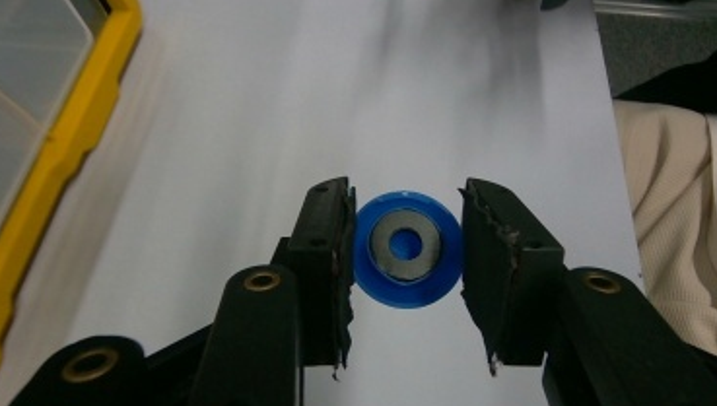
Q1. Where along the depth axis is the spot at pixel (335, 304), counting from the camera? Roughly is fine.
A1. 0.08 m

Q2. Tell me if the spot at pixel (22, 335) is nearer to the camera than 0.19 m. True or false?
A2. false

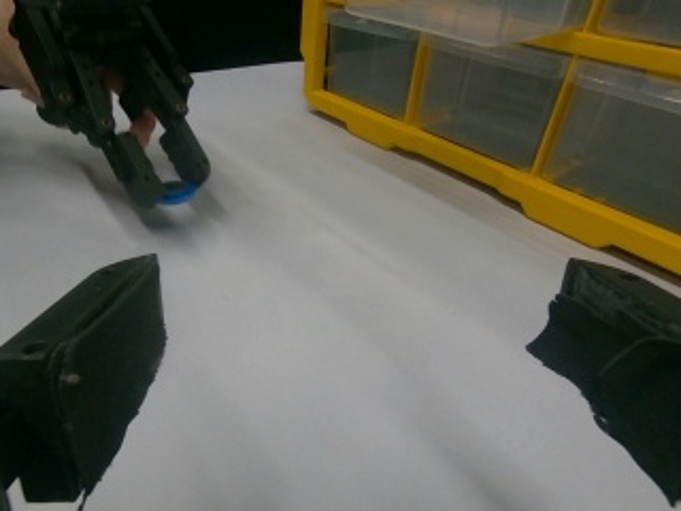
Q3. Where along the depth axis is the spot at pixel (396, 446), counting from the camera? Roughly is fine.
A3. 0.18 m

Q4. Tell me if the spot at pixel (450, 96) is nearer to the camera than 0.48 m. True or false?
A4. true

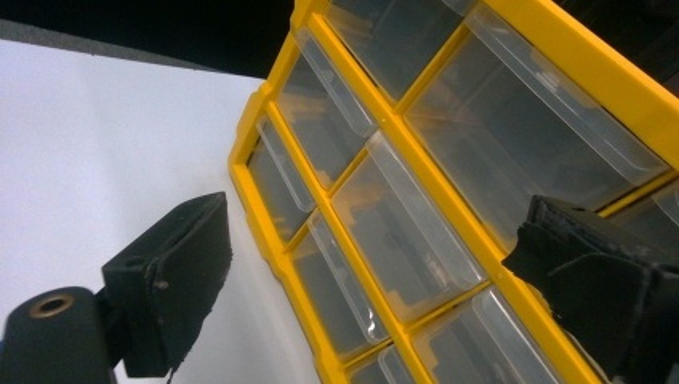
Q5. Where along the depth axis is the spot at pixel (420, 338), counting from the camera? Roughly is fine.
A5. 0.24 m

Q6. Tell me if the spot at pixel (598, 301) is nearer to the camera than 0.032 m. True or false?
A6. false

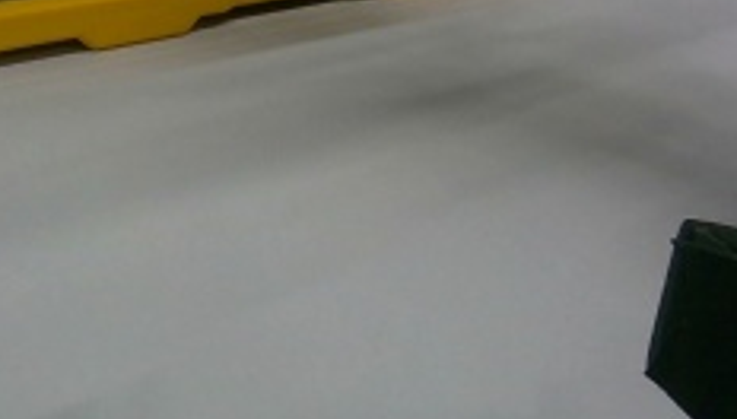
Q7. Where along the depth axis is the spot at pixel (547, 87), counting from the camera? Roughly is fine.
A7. 0.35 m

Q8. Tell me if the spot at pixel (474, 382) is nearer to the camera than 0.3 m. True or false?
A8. true

